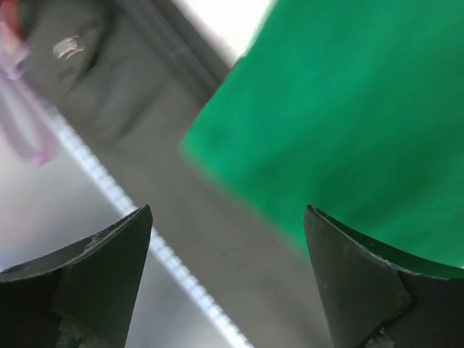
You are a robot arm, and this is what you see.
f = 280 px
**Quick sanity check: is the green hem located at (x=362, y=109) closer than 20 cm to the end effector tips?**
yes

